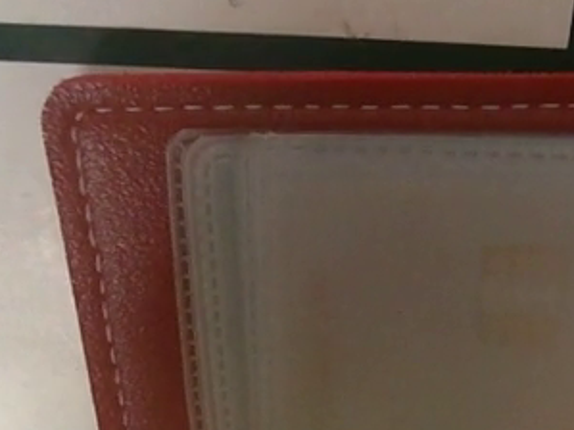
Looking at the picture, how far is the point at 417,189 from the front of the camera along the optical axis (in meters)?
0.077

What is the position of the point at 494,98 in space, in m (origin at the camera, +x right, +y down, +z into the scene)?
(0.021, -0.012, 0.077)

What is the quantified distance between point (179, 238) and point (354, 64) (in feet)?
0.087

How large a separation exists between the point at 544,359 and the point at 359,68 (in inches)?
1.47

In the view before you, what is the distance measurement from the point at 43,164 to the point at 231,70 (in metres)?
0.025

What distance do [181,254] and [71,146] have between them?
1.6 cm

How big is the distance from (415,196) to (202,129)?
0.076 ft

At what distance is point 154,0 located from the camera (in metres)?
0.082

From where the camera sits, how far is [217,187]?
0.080 m

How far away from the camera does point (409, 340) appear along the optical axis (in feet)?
0.268

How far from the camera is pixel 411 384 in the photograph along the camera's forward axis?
0.273ft

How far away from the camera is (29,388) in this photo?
10.1cm

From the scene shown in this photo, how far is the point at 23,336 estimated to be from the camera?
0.098m

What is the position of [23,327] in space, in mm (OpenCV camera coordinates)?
(-33, 14, 98)

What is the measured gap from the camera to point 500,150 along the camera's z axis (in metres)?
0.075

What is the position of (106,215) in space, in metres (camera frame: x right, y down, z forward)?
(-0.020, 0.000, 0.085)

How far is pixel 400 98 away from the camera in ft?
0.257
